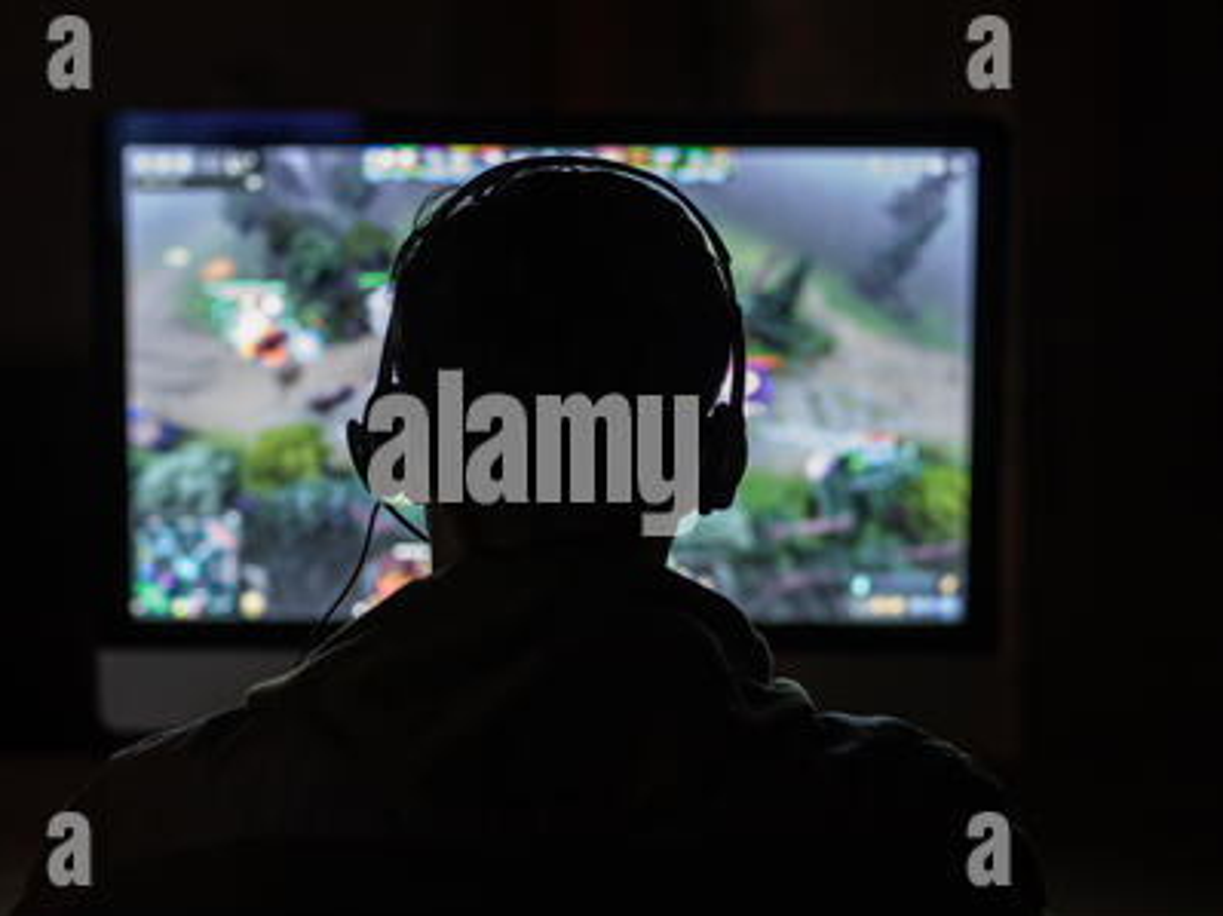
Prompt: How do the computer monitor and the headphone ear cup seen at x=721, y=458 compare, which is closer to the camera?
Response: headphone ear cup

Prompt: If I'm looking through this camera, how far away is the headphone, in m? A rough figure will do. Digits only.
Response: 1.1

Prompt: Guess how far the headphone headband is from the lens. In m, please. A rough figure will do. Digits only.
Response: 1.1

